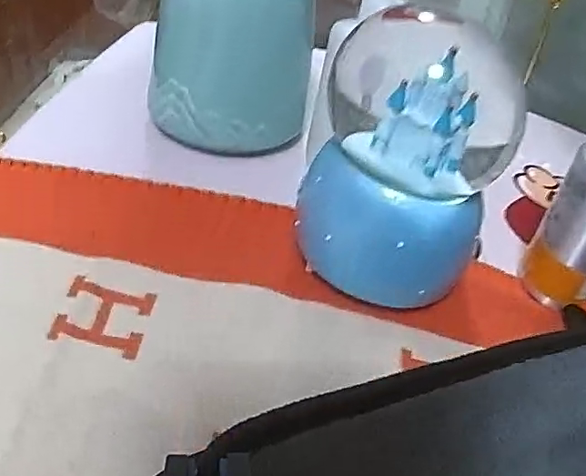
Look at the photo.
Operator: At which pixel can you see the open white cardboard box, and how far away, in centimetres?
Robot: This photo doesn't show any open white cardboard box.
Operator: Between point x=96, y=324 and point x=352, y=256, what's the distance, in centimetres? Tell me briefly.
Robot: Straight-line distance, point x=96, y=324 to point x=352, y=256: 13.0 centimetres.
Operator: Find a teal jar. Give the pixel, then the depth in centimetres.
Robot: x=231, y=55, 33.7 centimetres
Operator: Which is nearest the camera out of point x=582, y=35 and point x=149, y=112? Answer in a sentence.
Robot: Looking at point x=582, y=35 and point x=149, y=112, what sits nearer the lens is point x=149, y=112.
